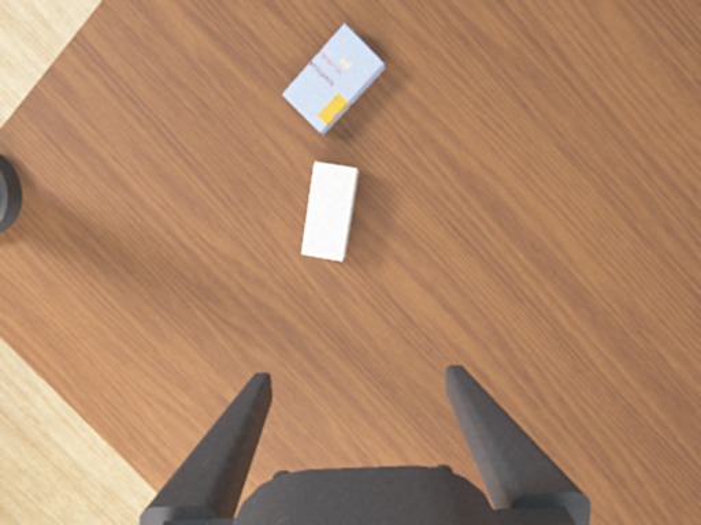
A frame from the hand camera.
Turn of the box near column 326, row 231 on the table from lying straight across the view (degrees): 81
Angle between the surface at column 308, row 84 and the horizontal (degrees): 0
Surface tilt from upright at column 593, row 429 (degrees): 90
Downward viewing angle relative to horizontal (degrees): 80
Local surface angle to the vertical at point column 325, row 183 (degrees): 90
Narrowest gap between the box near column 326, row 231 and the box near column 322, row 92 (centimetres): 2.6
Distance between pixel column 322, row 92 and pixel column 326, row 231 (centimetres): 11.9
